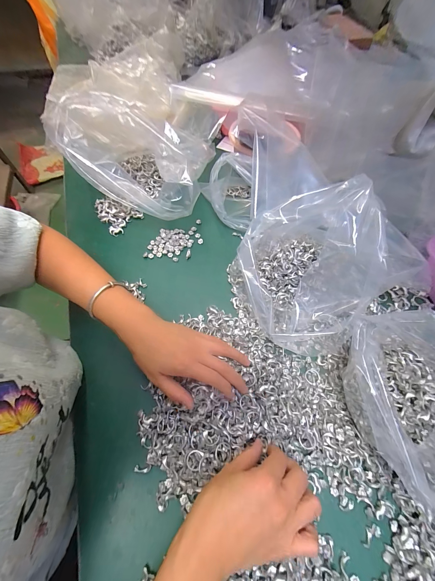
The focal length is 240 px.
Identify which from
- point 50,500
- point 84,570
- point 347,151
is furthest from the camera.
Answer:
point 347,151

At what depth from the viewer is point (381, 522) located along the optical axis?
0.271 metres

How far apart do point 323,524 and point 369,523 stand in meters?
0.053

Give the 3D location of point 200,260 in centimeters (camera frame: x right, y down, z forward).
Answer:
(-3.2, -5.7, 44.6)

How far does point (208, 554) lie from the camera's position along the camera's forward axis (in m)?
0.186

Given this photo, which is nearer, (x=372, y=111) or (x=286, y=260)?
(x=286, y=260)

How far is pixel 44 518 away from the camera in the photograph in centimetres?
20.1

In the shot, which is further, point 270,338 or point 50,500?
point 270,338

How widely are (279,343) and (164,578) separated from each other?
269 mm

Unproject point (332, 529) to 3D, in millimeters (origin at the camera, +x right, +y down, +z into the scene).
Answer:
(129, 267, 266)

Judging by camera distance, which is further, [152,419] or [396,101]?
[396,101]

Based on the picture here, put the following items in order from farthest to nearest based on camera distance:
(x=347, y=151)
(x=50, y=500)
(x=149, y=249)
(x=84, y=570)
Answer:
(x=347, y=151)
(x=149, y=249)
(x=84, y=570)
(x=50, y=500)

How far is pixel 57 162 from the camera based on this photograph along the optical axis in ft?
5.254

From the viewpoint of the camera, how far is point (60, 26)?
859mm

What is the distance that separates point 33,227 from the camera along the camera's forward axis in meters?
0.293

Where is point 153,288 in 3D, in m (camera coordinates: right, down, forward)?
(-0.110, -0.004, 0.412)

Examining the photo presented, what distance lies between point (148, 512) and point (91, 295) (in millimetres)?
258

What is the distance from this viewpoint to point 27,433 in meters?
0.180

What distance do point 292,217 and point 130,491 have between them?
1.329 feet

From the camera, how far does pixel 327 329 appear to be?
0.369 metres

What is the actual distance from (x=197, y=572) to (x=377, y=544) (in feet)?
0.714

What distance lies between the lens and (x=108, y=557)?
0.250 m

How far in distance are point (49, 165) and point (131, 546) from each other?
2.020 meters
